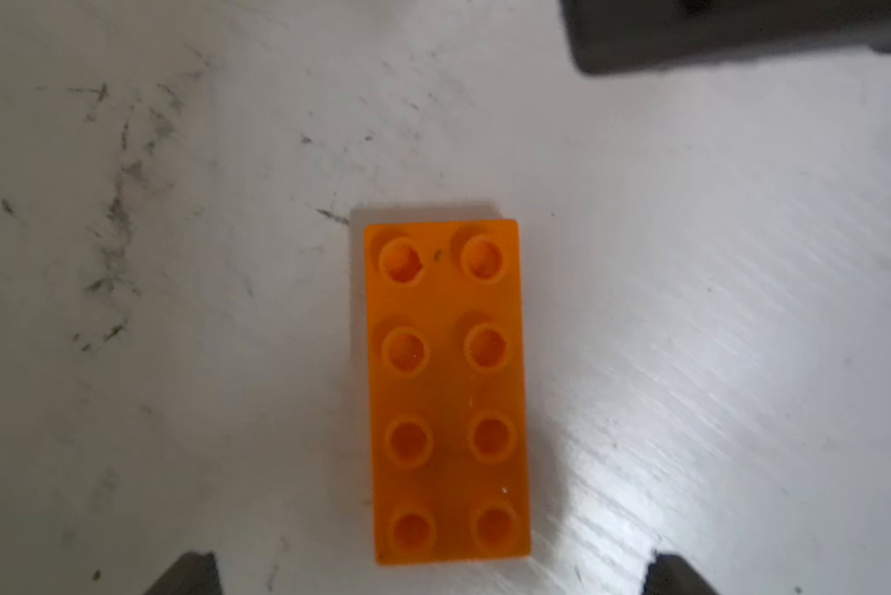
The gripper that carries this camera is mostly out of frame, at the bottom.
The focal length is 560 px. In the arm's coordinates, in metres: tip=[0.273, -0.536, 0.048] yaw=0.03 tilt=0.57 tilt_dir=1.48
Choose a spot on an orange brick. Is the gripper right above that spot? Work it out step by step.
Orange brick: pixel (443, 270)
Where the gripper would land: (427, 557)
Error right in the image ≈ 0.002 m
Error up in the image ≈ 0.050 m
Image right, in the arm's axes = (cos(yaw), sin(yaw)) = (cos(0.03), sin(0.03)) = (1.000, 0.030)
Image up, in the arm's axes = (-sin(yaw), cos(yaw)) = (-0.030, 1.000)
Move = error right * image right + error up * image up = 0.002 * (1.000, 0.030) + 0.050 * (-0.030, 1.000) = (0.001, 0.050) m
New position = tip + move = (0.273, -0.536) + (0.001, 0.050) = (0.274, -0.486) m
Distance to move = sqrt(0.001^2 + 0.050^2) = 0.050 m
Lined up (within 0.02 m)? 0.050 >= 0.02, so no
